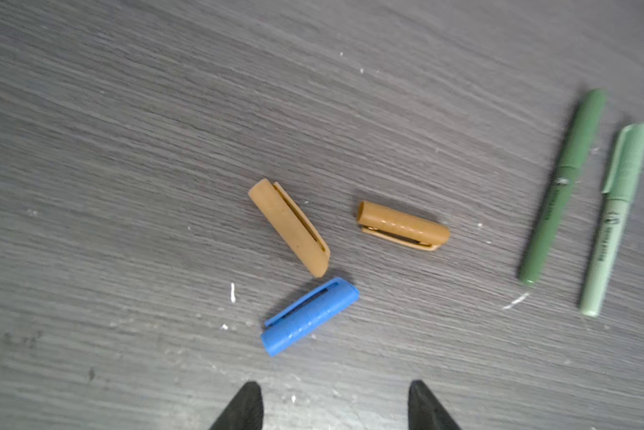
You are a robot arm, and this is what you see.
After img = np.flipud(img), which side of the tan cap at (397, 226) is the dark green pen at (589, 113) on, right or left?
=> right
In the camera image, if the gripper moves a little to the left, is it moving toward or away from the dark green pen at (589, 113)?
=> away from
Would a line sliding down from the top of the photo reach the dark green pen at (589, 113) before the tan cap at (397, 226)?
=> yes
Suppose the pale green pen at (625, 171) and a cup placed at the exact middle of the image trade positions. Which way does the cup travel, left or right?
=> right
Someone told to hand over the left one of the pale green pen at (625, 171) and the tan cap at (397, 226), as seen in this photo, gives the pale green pen at (625, 171). Was that wrong?
=> yes
